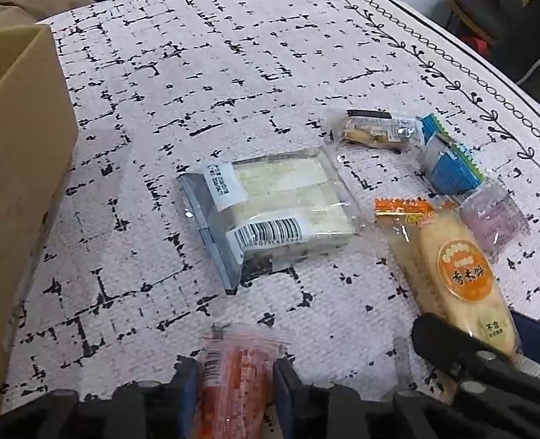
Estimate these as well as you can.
### At which pixel can you see a small red-orange snack packet, and how far away, in centimetres?
<233, 397>, 13 cm

### From the camera, how far is the patterned tablecloth at <240, 55>? Roughly is fine. Answer in a sentence.
From where the picture was taken, the patterned tablecloth at <240, 55> is about 29 cm away.

